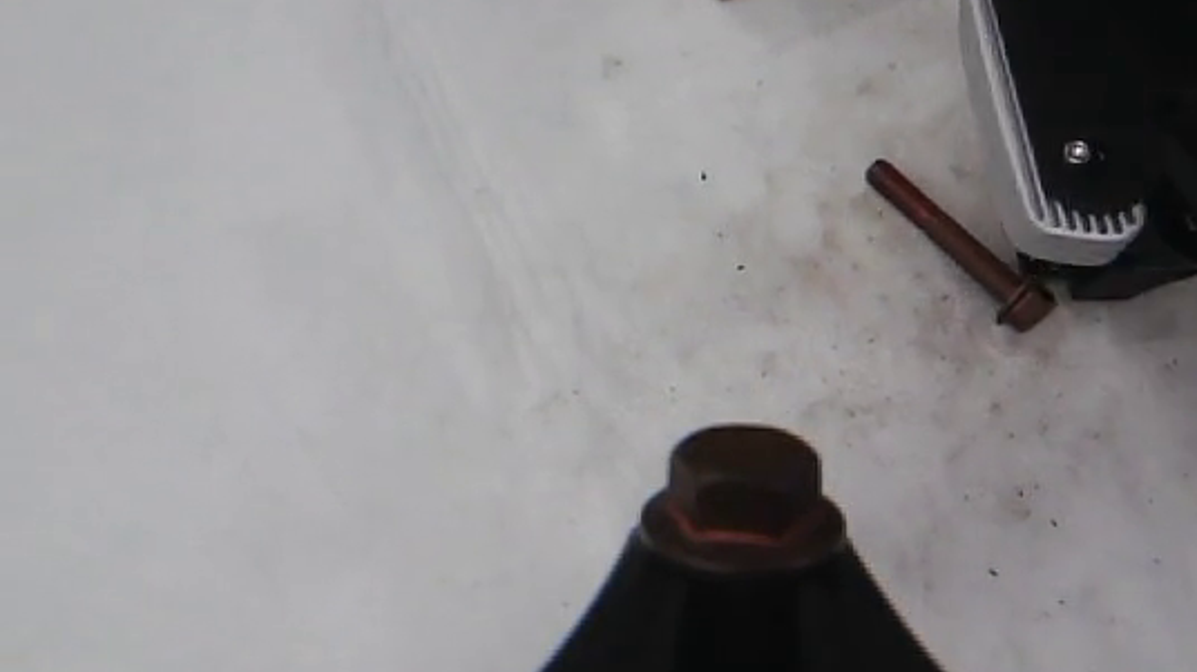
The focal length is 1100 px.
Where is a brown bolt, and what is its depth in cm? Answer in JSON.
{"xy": [1019, 295], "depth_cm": 34.0}
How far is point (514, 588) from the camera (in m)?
0.318
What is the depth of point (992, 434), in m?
0.336
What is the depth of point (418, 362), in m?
0.346
